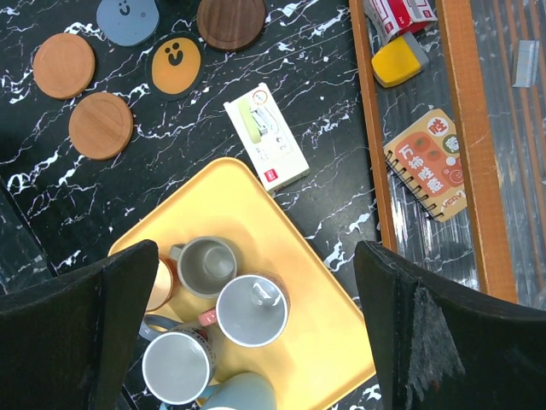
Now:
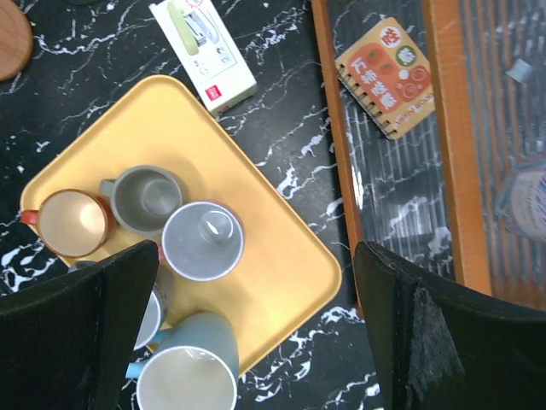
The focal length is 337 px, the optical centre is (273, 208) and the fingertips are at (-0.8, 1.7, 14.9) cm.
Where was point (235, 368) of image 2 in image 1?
out of view
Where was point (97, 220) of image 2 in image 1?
[165, 280]
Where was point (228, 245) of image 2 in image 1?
[275, 313]
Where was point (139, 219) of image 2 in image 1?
[199, 282]
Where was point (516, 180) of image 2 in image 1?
out of view
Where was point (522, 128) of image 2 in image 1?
out of view
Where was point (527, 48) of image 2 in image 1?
out of view
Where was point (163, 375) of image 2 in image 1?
out of view
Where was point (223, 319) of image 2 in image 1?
[267, 382]
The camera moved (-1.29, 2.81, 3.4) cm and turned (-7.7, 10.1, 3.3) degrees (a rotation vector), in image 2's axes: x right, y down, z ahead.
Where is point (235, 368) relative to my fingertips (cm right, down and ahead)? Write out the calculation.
Match in image 1: out of view, so can't triangulate
Depth ≈ 29.2 cm
Right of the camera = (x - centre x) * depth / focal length = (235 - 273) * 29.2 / 337 = -3.3 cm
Down from the camera = (y - centre y) * depth / focal length = (368 - 208) * 29.2 / 337 = 13.9 cm
Offset = (right, down, depth) - fingertips = (-3.3, 13.9, 29.2) - (-0.8, 1.7, 14.9) = (-2.5, 12.2, 14.3) cm
Between the fingers? no
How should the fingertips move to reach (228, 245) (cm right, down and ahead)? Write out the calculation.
Match in image 1: (275, 313)
Lens distortion: small
Corrected for the turn = (275, 313) rotated by (7.7, -10.1, -3.3) degrees = (221, 267)
Shift in y = 267 - 245 = 22 px
Pixels from centre = 267 - 208 = 59 px
Depth = (focal length * move down - pixels from centre * move ahead) / shift = (337 * 2.81 - 59 * 3.4) / 22 = (946.97 - 200.6) / 22 = 746.37 / 22 = 33.9 cm
Right of the camera = (x - centre x) * depth / focal length = (228 - 273) * 33.9 / 337 = -4.5 cm
Down from the camera = (y - centre y) * depth / focal length = (245 - 208) * 33.9 / 337 = 3.7 cm
Offset = (right, down, depth) - fingertips = (-4.5, 3.7, 33.9) - (-0.8, 1.7, 14.9) = (-3.7, 2.0, 19.0) cm
Between the fingers? no
